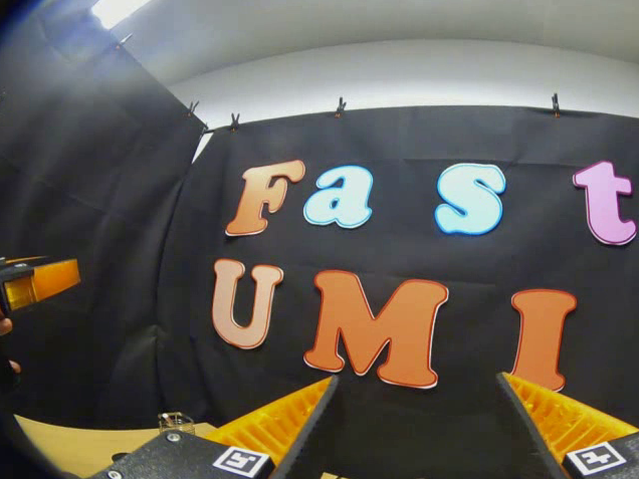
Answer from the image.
Q: How far is point column 497, row 281 from point column 293, row 361, in centimetres? Reply in plain English.
A: Between point column 497, row 281 and point column 293, row 361, the distance is 58.5cm.
Q: Length of the straight line joining point column 358, row 326 and point column 488, row 219, in centimetres? Reply in plain English.
A: The actual distance between point column 358, row 326 and point column 488, row 219 is close to 44.4cm.
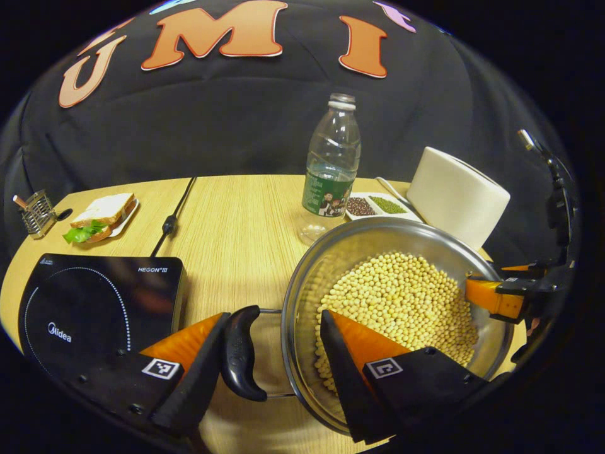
Q: How far is the beans @ column 404, row 302 from point column 120, row 311, in centimetres? Reply in plain English.
A: Between the beans @ column 404, row 302 and point column 120, row 311, the distance is 29.4cm.
Q: Length of the straight line joining point column 154, row 277 and point column 333, row 280, in centimetres? Reply in plain English.
A: The actual distance between point column 154, row 277 and point column 333, row 280 is close to 18.7cm.
